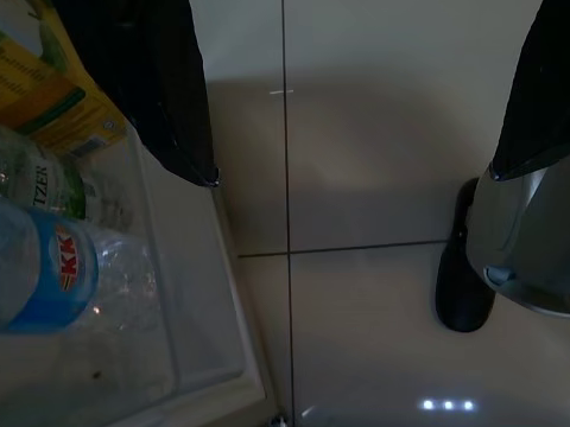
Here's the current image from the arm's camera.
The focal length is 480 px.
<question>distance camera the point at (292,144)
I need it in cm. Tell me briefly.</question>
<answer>Around 64.3 centimeters.</answer>
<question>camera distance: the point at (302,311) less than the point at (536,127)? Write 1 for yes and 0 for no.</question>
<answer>0</answer>
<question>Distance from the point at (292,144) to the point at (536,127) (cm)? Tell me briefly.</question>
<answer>Estimated: 56.0 centimeters.</answer>
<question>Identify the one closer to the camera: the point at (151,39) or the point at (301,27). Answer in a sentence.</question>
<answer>The point at (151,39) sits closer.</answer>
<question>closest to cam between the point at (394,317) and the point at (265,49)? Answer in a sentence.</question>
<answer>It looks like the point at (394,317) is nearer.</answer>
